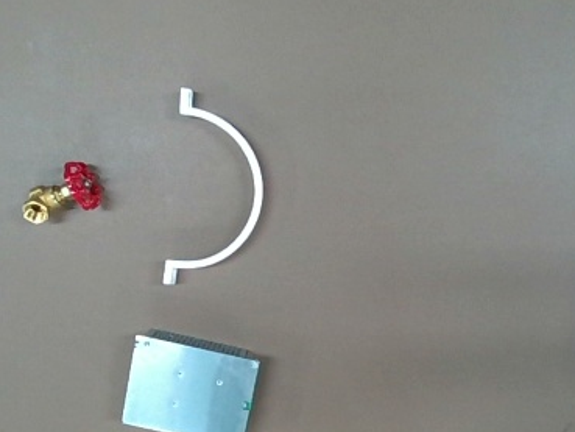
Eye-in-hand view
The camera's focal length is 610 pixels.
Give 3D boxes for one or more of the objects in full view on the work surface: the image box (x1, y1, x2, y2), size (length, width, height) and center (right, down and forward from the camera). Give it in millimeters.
1. brass valve: [22, 161, 103, 225], [79, 48, 42], [-230, -24, 618] mm

